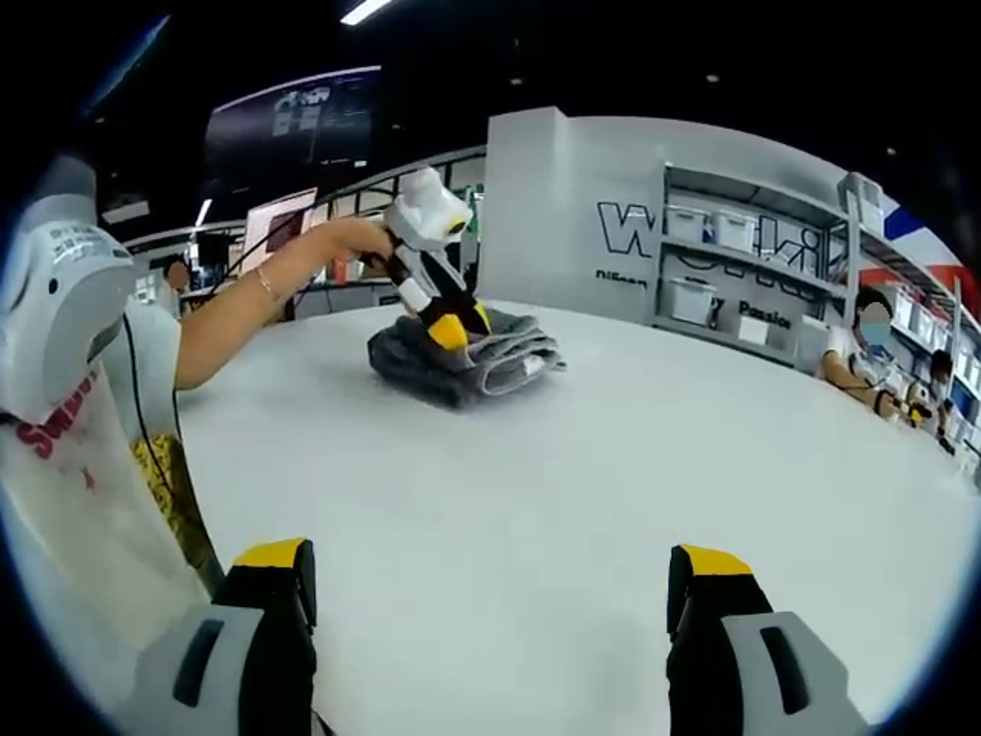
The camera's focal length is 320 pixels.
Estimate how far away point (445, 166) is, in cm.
337.3
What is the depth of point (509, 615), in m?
0.12
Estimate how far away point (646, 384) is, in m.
0.43
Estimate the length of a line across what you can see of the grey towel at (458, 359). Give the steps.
Real size ≈ 22.7 cm
Endpoints: (372, 366), (557, 352)
Apparent size = √((557 − 372)² + (366 − 352)²) = 186 px
